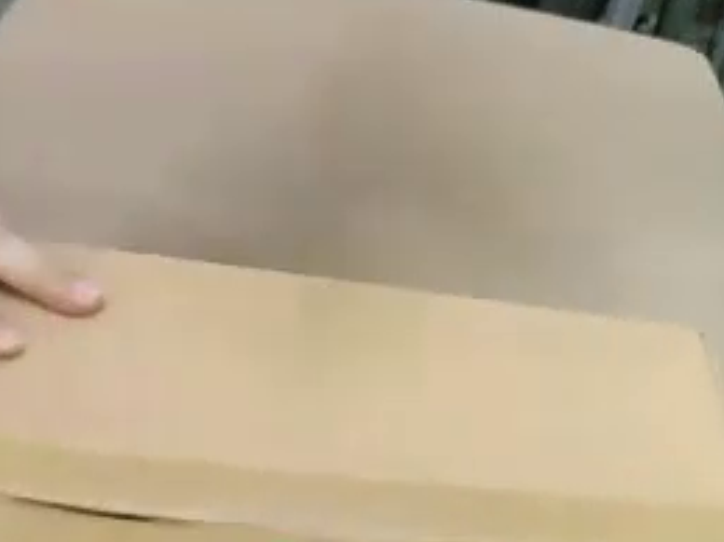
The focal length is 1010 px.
When the spot at <311, 194> and the spot at <233, 448> are compared by camera distance, the farther is the spot at <311, 194>.
The spot at <4, 487> has a depth from the camera of 0.34 m.
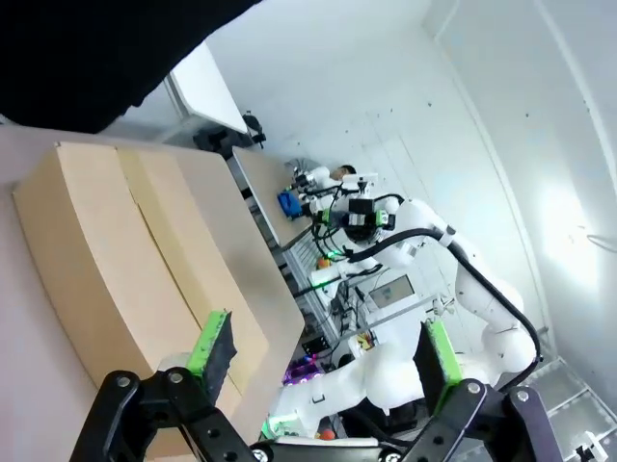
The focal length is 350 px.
When the spot at <23, 357> and the spot at <125, 389> are compared by camera distance, the farther is the spot at <23, 357>.
The spot at <188, 405> has a depth from the camera of 0.09 m.
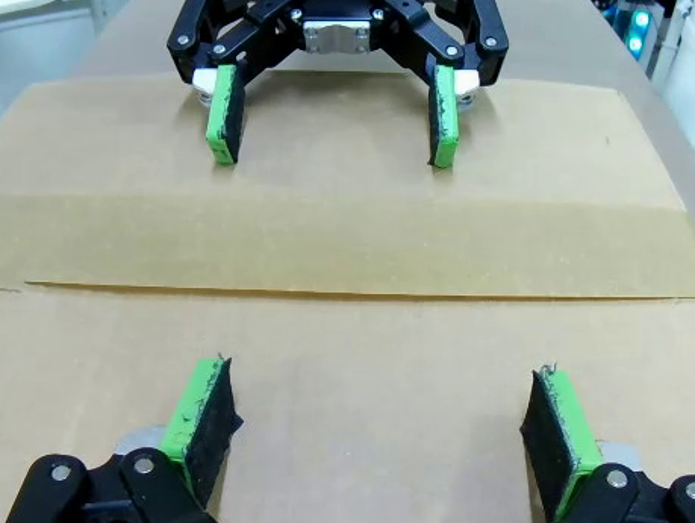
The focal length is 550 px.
When the spot at <288, 329> and the spot at <544, 219> are compared by camera distance, the farther is the spot at <544, 219>.
The spot at <523, 181> has a depth from the camera of 0.21 m.
